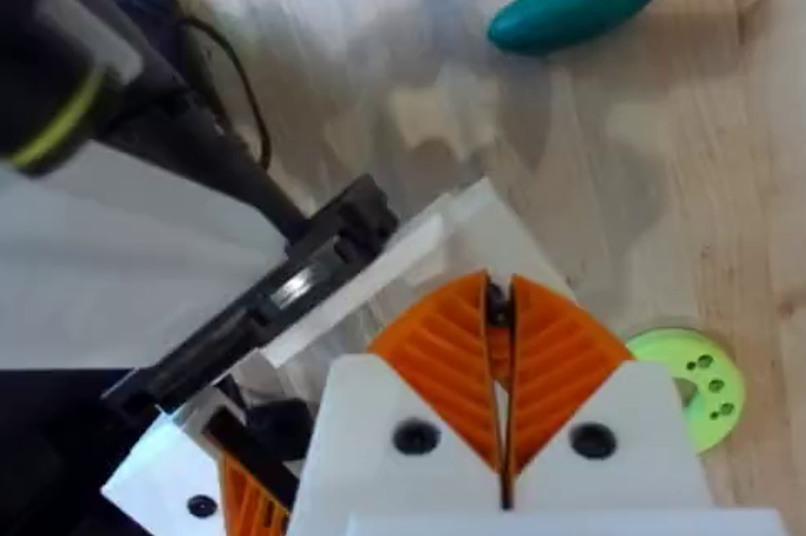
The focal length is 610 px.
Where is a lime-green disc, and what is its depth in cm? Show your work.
Pixel: (679, 349)
Edge pixels: (664, 329), (731, 429)
Span in pixels = √((731 - 664)² + (429 - 329)²) = 120 px
Physical span ≈ 8.3 cm
Depth = focal length × physical span / span in pixels = 610 × 8.3 / 120 = 42.2 cm
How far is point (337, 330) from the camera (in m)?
0.42
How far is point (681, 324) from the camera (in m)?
0.40
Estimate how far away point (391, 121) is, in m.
0.37
